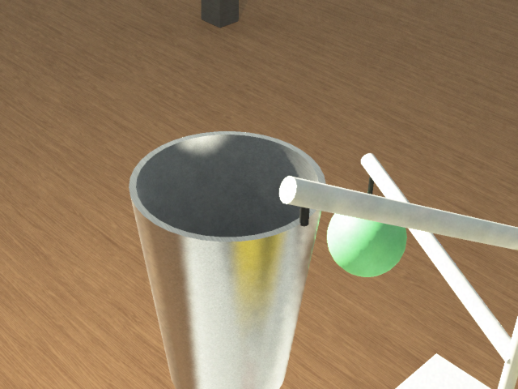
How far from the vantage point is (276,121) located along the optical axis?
2.751 metres

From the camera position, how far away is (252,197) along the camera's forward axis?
39.4 centimetres

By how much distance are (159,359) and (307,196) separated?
1.604m

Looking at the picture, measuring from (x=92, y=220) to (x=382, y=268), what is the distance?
179.7 centimetres

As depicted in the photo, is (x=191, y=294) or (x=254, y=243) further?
(x=191, y=294)

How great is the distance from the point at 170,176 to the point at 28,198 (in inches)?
81.64

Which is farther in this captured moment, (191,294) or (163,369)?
(163,369)

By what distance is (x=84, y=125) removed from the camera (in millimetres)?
2705

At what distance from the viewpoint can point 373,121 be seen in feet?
9.089

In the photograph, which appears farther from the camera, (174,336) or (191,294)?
(174,336)

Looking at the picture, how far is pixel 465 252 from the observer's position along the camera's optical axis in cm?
219.6

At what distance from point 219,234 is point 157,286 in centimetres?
6.2

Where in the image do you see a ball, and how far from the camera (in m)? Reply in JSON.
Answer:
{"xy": [365, 245], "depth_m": 0.557}

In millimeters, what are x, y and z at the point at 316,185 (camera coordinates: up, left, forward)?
(4, -22, 315)

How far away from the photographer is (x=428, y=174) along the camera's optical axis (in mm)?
2506

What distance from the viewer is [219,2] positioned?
10.859 feet

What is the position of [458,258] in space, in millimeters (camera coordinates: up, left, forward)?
(-172, -532, 2173)

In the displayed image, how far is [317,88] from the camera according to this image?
295.6 cm
